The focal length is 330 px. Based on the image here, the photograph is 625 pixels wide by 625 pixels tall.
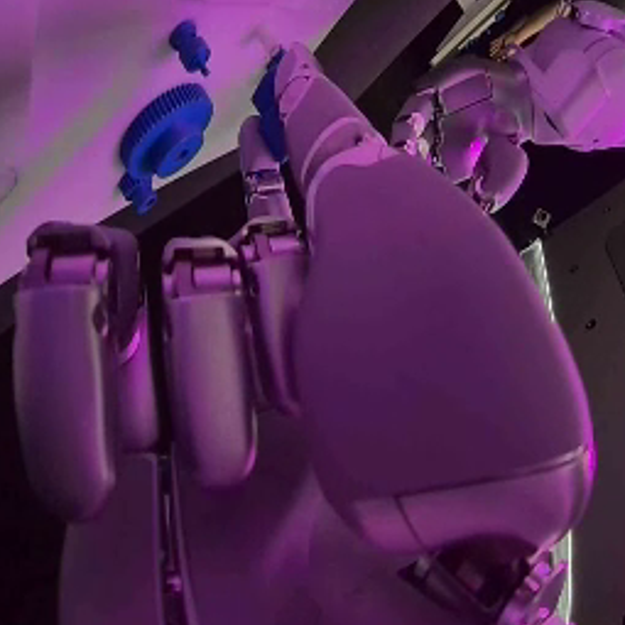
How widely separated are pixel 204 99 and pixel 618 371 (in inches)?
83.52

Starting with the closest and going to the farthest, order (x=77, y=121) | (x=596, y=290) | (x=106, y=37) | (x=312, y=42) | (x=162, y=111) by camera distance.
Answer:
(x=106, y=37)
(x=77, y=121)
(x=162, y=111)
(x=312, y=42)
(x=596, y=290)

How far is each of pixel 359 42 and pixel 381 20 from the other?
0.112 feet

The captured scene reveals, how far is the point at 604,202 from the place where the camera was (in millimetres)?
2147

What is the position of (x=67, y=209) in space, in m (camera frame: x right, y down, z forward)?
(-0.145, -0.039, 0.162)

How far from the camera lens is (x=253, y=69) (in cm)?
19.9

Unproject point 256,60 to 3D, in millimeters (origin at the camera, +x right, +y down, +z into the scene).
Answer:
(-40, -132, 190)

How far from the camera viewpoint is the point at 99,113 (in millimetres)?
121

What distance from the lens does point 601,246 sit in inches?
76.44

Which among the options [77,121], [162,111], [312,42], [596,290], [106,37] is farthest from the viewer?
[596,290]

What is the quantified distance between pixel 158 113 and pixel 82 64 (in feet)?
0.188

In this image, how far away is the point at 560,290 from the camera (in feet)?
6.877

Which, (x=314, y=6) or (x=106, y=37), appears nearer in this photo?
(x=106, y=37)

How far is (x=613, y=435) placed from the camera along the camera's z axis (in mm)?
1199

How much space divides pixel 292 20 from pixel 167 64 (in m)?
0.092

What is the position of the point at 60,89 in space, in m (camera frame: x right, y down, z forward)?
(-0.097, -0.059, 0.091)

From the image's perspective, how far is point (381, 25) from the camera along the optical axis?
1.053ft

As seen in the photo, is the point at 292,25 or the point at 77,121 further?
the point at 292,25

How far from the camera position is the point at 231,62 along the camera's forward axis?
172 mm

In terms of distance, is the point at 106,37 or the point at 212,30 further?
the point at 212,30

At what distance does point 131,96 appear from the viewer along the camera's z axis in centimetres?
13.0

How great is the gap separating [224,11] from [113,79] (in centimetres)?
5.8

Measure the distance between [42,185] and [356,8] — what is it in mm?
260
